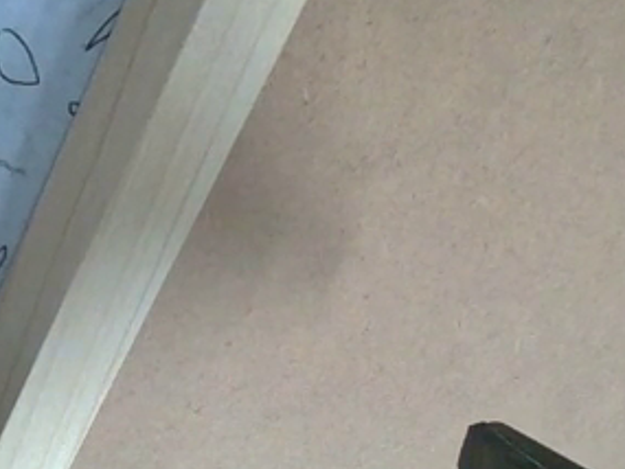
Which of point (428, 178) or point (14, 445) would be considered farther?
point (428, 178)

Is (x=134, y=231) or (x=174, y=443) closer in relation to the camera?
(x=134, y=231)

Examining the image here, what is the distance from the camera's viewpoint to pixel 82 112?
0.127m

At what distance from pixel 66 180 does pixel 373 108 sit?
0.173 feet

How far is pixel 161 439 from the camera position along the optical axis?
0.167 m

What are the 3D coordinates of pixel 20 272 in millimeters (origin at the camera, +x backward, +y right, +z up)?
(-132, -42, -5)

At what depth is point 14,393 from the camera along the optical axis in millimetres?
130

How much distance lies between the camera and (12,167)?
12.7cm

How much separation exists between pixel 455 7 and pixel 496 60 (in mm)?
17

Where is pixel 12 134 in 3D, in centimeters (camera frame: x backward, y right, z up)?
(-12.4, -4.0, 1.3)

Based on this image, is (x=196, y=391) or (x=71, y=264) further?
(x=196, y=391)

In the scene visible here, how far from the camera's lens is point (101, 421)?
0.155m

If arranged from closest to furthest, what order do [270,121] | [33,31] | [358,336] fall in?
[33,31], [270,121], [358,336]

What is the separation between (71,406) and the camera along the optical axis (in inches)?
5.38

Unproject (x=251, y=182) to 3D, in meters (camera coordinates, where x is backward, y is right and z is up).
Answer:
(-0.147, -0.010, 0.008)

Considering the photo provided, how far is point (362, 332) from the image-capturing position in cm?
18.6

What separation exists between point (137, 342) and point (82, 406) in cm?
1.6

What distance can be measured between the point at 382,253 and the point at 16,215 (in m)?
0.071

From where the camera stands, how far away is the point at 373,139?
15.9cm

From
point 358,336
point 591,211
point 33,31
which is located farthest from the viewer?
point 591,211

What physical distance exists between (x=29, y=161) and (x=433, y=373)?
0.113m

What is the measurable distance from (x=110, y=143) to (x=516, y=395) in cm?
15.0

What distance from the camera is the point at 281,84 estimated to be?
0.140 meters
